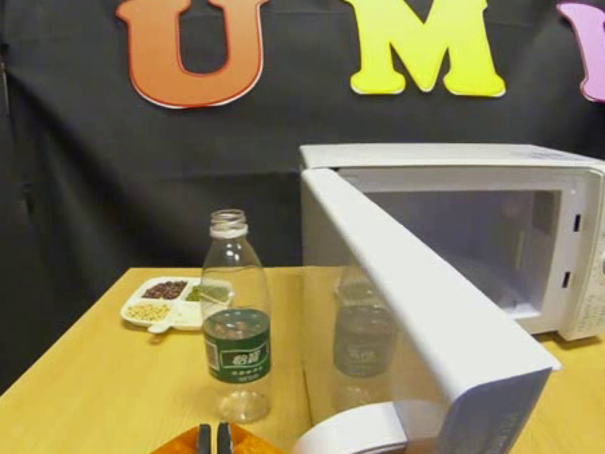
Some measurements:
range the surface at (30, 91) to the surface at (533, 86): 41.1 in
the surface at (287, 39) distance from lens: 29.6 in
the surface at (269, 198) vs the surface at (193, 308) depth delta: 9.7 in
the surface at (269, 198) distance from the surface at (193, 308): 12.6 in
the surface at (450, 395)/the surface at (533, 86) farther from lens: The surface at (533, 86)
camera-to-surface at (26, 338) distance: 27.9 in
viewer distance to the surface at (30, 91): 26.6 in
